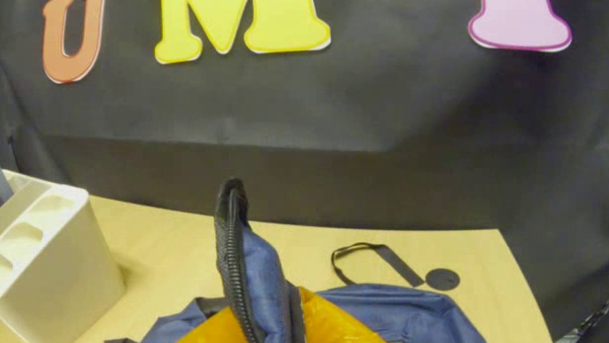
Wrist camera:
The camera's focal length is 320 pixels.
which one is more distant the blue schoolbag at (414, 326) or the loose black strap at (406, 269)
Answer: loose black strap
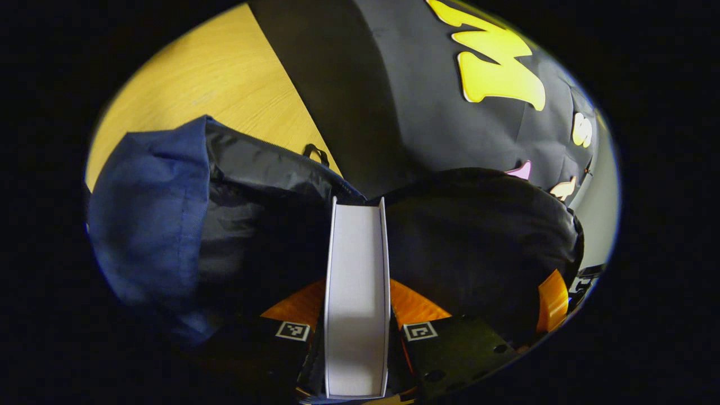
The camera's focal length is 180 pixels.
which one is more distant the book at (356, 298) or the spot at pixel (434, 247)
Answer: spot at pixel (434, 247)
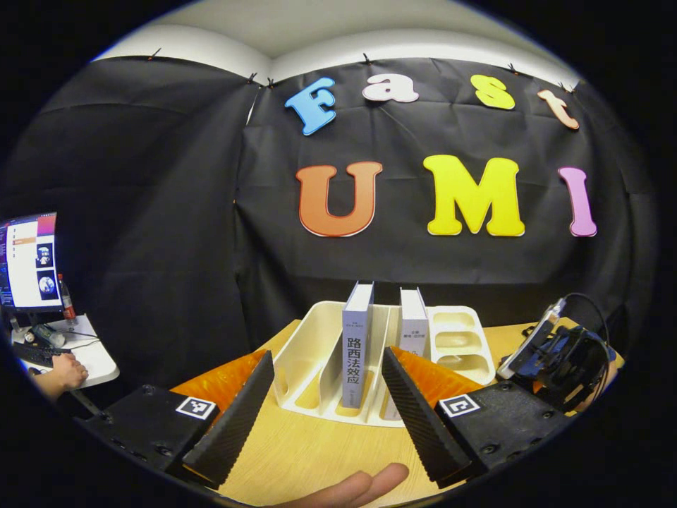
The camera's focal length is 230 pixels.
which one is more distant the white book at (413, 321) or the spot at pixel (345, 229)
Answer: spot at pixel (345, 229)
